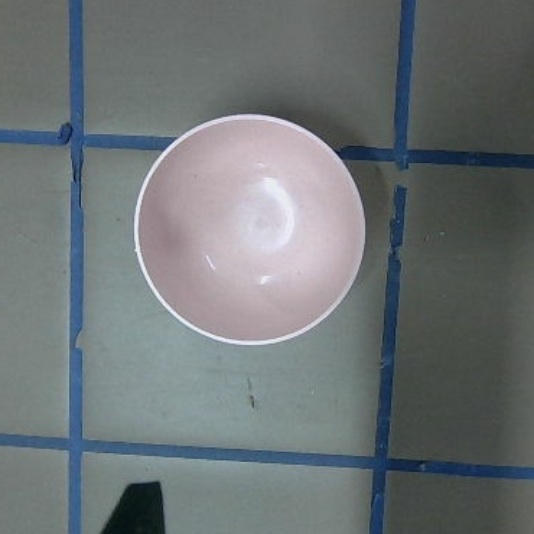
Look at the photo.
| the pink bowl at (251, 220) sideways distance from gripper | Left 0.058 metres. |
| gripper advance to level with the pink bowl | 0.333 metres. |
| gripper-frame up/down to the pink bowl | Up 0.048 metres. |
